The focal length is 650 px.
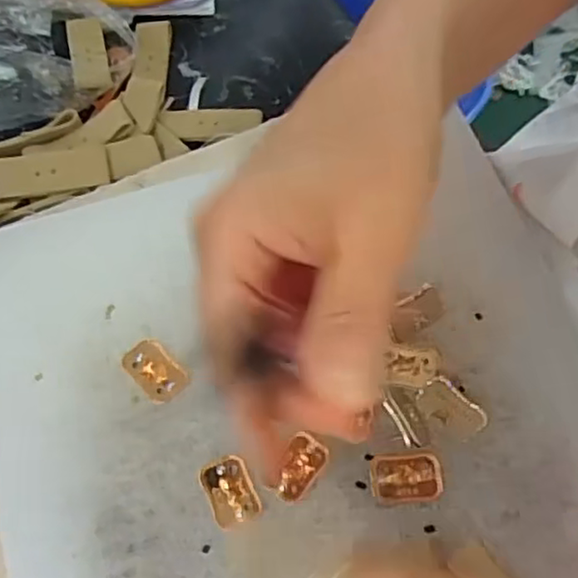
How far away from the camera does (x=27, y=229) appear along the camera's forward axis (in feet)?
0.96

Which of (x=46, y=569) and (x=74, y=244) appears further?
(x=74, y=244)

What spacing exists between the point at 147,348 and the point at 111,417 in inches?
1.28

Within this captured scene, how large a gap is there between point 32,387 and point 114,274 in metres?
0.06

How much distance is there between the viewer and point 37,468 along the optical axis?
9.81 inches

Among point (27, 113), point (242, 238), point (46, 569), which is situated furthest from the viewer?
point (27, 113)

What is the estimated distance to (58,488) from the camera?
247mm

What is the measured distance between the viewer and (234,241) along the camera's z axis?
0.625 feet

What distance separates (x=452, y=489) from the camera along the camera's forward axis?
258mm

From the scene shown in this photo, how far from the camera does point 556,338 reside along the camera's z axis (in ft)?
0.94

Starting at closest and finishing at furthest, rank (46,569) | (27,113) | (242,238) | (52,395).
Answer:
1. (242,238)
2. (46,569)
3. (52,395)
4. (27,113)

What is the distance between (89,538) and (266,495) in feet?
0.23

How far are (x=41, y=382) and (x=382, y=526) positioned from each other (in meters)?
0.15

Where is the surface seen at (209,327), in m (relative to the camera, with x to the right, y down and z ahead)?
(-0.023, 0.011, 0.187)

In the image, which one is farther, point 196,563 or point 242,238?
point 196,563

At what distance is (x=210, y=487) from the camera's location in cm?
24.7

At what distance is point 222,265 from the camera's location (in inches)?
7.54

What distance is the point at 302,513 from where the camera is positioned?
0.813 ft

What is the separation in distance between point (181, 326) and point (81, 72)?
18.0 cm

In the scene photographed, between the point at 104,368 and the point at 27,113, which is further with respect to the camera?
the point at 27,113

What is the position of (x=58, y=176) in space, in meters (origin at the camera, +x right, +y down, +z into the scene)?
(-0.118, -0.057, 0.332)

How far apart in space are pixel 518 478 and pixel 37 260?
22.1 cm

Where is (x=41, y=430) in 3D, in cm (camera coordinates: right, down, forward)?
(-10.0, 5.7, 25.6)
